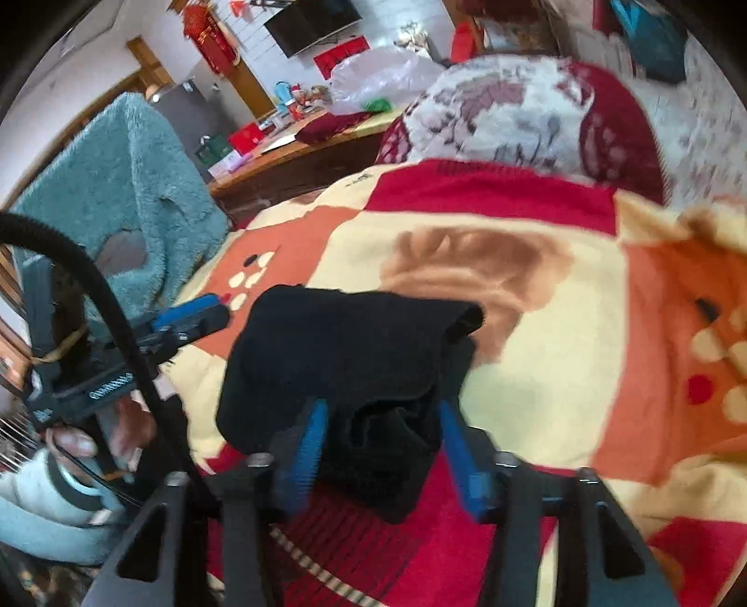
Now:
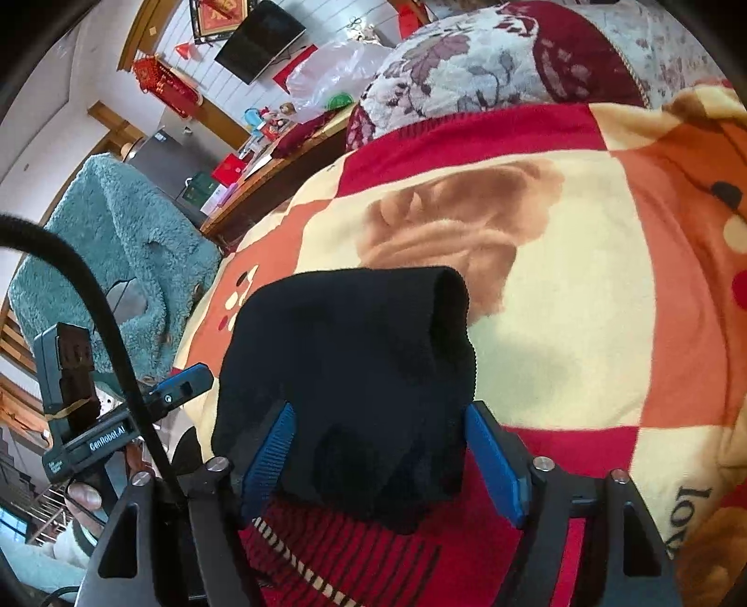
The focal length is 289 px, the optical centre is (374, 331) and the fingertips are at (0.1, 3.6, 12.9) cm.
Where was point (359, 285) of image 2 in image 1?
[387, 307]
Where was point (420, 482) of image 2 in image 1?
[414, 480]
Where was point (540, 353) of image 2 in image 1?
[522, 402]
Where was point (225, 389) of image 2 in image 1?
[232, 370]
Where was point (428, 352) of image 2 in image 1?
[436, 378]
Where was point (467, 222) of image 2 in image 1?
[485, 277]
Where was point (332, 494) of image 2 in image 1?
[330, 483]
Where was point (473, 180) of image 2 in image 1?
[499, 241]
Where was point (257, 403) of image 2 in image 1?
[265, 388]
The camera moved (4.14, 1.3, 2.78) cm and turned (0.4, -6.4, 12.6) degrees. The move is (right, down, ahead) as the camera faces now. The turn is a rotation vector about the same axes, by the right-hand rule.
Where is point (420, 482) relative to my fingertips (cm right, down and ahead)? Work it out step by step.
In image 1: (414, 480)
Lens distortion: too large to triangulate
Estimated depth ≈ 11.4 cm
Right of the camera ≈ 2.0 cm
Down from the camera ≈ 6.7 cm
From the fingertips = (right, down, depth) - fingertips = (2.0, 6.7, 11.4) - (0.1, 3.6, 12.9) = (1.9, 3.1, -1.5) cm
Would the fingertips close on that exact spot? no
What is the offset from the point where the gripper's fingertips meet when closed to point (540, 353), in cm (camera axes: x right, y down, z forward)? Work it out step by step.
In image 1: (522, 402)
Lens distortion: too large to triangulate
Estimated depth ≈ 13.3 cm
Right of the camera ≈ 8.7 cm
Down from the camera ≈ 1.2 cm
From the fingertips = (right, down, depth) - fingertips = (8.7, 1.2, 13.3) - (0.1, 3.6, 12.9) = (8.6, -2.4, 0.4) cm
Would the fingertips close on that exact spot? no
